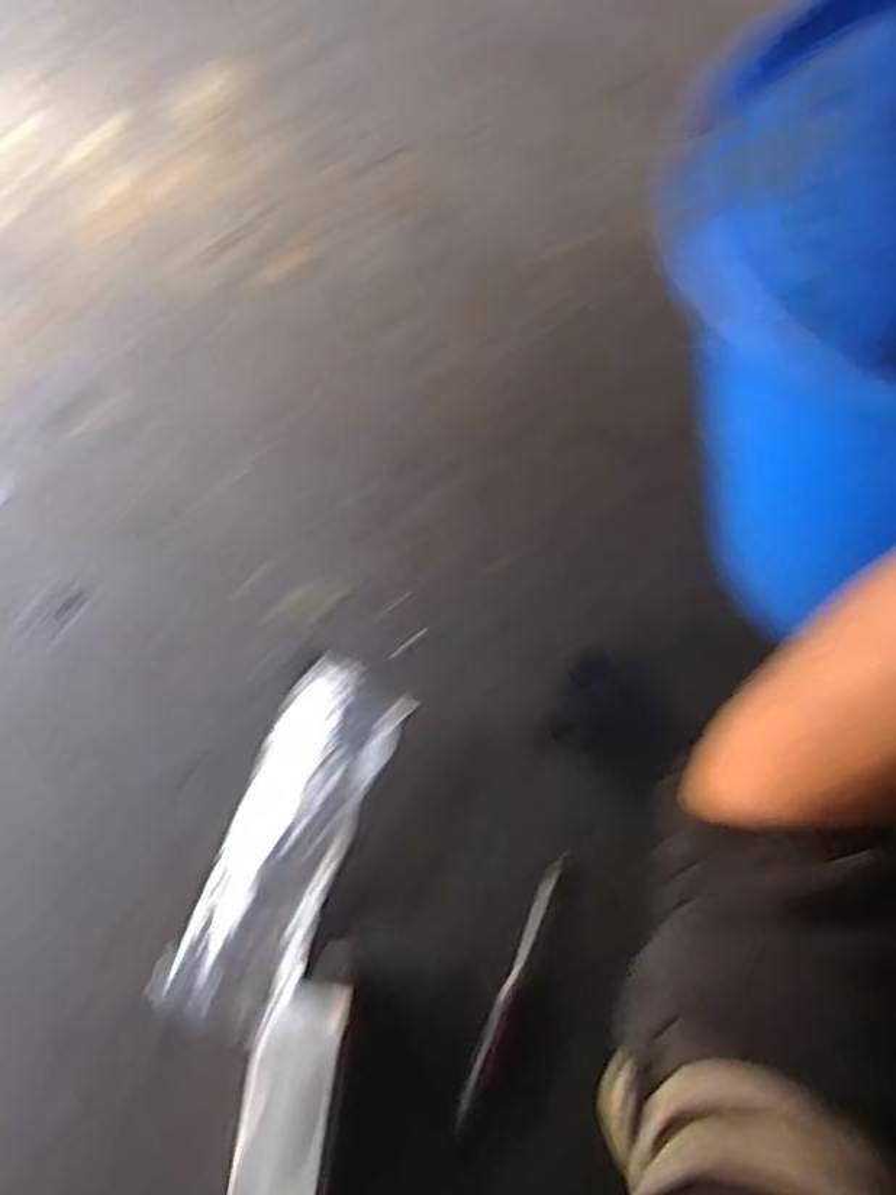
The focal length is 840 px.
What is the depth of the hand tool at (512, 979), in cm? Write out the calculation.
Opposite edges: (560, 857), (456, 1135)
Actual size across the line of sight ≈ 25.3 cm
Size in the image = √((560 − 456)² + (1135 − 857)²) = 297 px
Distance from the camera = focal length × actual size ÷ size in the image = 840 × 25.3 ÷ 297 = 71.6 cm
